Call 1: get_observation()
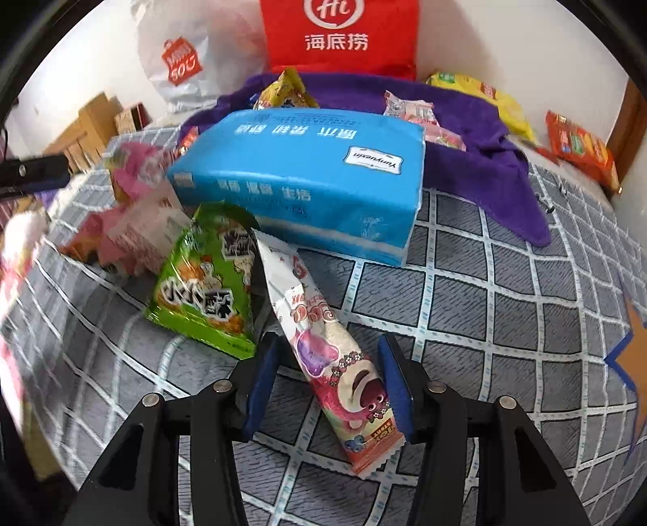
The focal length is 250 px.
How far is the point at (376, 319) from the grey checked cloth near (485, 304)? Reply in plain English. Around 6.9 centimeters.
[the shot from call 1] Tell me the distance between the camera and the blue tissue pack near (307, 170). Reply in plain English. Around 11.0 centimeters.
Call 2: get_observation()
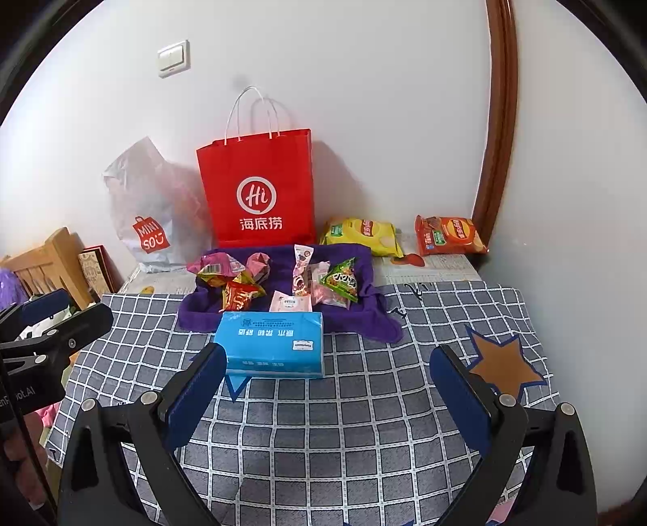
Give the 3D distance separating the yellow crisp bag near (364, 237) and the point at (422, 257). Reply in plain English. Straight line: 15.1 centimeters.
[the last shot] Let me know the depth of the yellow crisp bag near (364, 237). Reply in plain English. Estimated at 56.3 centimeters.
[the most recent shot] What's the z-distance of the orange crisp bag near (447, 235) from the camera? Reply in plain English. About 57.5 centimeters from the camera.
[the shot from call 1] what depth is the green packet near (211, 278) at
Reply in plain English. Roughly 10.6 centimeters.
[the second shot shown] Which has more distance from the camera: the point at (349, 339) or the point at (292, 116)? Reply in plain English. The point at (292, 116), I'd say.
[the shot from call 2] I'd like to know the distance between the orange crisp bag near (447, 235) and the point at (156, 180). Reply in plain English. Around 68.2 centimeters.
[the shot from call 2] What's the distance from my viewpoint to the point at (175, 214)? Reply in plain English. The depth is 45.0 centimeters.
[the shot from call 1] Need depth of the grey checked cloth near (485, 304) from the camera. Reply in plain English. Roughly 12.7 centimeters from the viewpoint.
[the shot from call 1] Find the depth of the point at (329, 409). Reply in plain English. About 8.9 centimeters.
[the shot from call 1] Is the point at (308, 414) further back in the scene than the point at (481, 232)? No.
